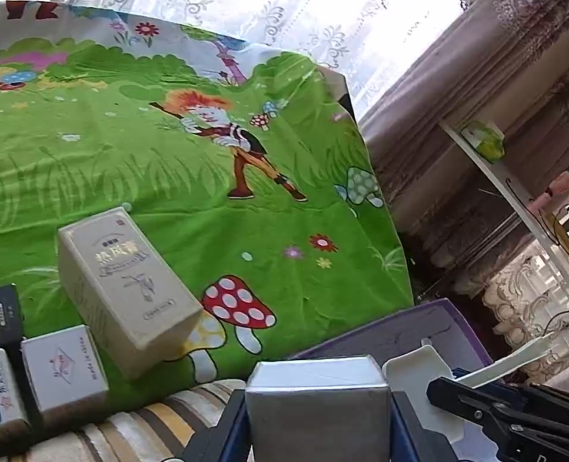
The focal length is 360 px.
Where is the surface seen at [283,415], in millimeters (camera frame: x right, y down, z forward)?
(-1, 53, 96)

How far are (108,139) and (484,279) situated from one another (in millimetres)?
1729

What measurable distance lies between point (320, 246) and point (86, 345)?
10.97 inches

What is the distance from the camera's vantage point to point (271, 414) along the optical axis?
0.097 meters

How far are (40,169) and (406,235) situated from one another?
1736 millimetres

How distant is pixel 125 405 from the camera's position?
191mm

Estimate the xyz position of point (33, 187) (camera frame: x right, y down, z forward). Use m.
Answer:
(-0.222, -0.050, 0.266)

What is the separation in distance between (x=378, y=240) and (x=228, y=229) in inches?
8.54

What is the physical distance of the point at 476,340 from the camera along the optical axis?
42.0cm

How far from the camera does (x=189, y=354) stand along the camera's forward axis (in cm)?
23.8

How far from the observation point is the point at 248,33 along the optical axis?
0.729 m

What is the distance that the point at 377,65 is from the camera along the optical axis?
38.19 inches

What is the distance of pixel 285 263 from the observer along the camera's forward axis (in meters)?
0.352

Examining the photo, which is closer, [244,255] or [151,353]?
[151,353]

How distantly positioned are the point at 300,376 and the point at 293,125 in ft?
1.573

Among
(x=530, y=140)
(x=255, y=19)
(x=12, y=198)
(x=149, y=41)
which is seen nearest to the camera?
(x=12, y=198)

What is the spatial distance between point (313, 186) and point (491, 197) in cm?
135.9

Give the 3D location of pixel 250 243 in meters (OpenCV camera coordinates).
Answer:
(-0.033, 0.012, 0.349)

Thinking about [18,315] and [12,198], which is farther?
[12,198]

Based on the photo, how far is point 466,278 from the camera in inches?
63.94

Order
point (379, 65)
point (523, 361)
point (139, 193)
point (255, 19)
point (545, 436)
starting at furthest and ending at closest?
point (379, 65) > point (255, 19) > point (139, 193) > point (523, 361) > point (545, 436)

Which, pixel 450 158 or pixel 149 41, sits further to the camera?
pixel 450 158

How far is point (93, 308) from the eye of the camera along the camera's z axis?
194mm
